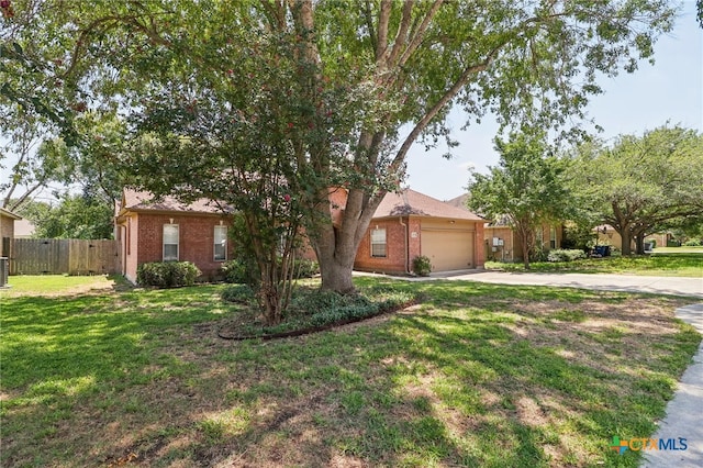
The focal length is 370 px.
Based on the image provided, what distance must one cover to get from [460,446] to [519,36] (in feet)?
36.1

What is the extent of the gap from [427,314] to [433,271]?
10587 mm

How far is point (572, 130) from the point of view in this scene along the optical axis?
38.1 ft

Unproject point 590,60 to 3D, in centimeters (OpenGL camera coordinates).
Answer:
(667, 483, -1035)

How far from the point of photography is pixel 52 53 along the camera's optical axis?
8.28 metres

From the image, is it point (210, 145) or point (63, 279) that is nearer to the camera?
point (210, 145)

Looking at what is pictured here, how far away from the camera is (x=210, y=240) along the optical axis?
596 inches

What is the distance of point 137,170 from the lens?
5.58 metres

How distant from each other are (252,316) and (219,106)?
3898 mm

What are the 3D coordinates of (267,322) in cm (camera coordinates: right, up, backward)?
(-148, -156, -655)

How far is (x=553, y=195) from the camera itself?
680 inches

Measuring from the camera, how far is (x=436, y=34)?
10625mm

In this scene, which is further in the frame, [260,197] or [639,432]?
[260,197]

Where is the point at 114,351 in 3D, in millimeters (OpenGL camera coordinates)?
(-3387, -1674, -5305)

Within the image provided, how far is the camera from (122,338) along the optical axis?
596 cm

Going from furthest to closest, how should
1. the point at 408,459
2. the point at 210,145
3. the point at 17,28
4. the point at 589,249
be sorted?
the point at 589,249 → the point at 17,28 → the point at 210,145 → the point at 408,459

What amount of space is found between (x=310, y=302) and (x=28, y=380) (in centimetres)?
456

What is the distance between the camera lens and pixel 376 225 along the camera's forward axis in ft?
61.5

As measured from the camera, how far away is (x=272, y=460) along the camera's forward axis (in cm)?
267

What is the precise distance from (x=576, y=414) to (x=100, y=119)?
10980 millimetres

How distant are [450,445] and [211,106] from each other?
5.27m

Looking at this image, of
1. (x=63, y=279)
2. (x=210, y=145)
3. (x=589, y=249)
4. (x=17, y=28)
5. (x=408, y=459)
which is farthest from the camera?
(x=589, y=249)

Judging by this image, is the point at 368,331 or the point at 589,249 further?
the point at 589,249
